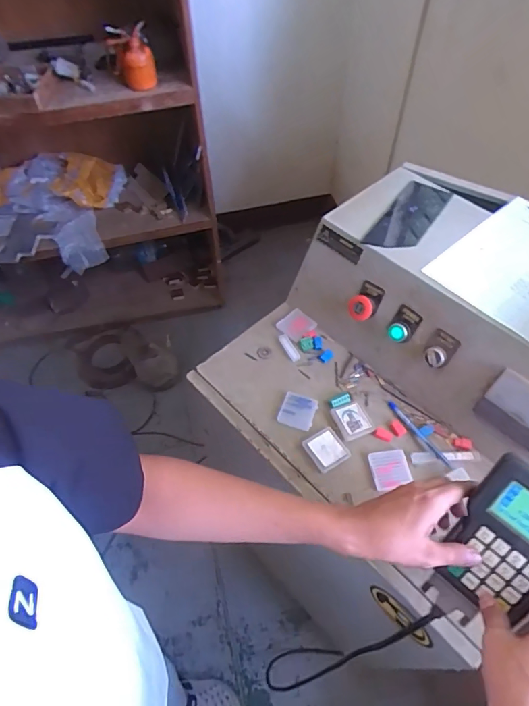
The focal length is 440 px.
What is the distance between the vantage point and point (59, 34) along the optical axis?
1479 millimetres

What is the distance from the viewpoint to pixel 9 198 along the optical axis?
158.3 centimetres

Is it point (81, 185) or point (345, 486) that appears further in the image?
point (81, 185)

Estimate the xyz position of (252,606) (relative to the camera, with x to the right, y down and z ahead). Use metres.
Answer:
(-0.038, 0.769, 1.345)

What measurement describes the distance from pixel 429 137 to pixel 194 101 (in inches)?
34.26

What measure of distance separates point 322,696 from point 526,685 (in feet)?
3.681

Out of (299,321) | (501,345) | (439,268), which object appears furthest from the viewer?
(299,321)

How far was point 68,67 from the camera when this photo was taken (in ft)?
4.023

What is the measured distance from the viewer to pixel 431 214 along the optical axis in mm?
768

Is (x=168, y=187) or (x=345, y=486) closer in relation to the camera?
(x=345, y=486)

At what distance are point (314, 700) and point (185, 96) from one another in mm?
1712

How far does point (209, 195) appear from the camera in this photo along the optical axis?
5.614 ft

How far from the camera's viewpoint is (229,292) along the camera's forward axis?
2.245 m

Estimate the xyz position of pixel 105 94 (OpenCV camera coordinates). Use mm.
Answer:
(-428, -697, 1195)

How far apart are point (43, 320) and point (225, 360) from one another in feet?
4.801

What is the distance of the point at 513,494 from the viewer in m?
0.429

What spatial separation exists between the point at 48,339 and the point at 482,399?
178.5 centimetres

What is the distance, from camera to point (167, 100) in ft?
4.078

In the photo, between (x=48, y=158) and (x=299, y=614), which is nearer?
(x=299, y=614)

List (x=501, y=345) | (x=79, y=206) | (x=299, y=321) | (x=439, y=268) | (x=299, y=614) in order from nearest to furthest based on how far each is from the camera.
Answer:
(x=501, y=345) → (x=439, y=268) → (x=299, y=321) → (x=299, y=614) → (x=79, y=206)

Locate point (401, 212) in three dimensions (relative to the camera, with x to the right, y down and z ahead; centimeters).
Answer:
(23.2, -23.8, 74.9)

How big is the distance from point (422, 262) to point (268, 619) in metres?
1.156

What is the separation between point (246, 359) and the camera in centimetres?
75.7
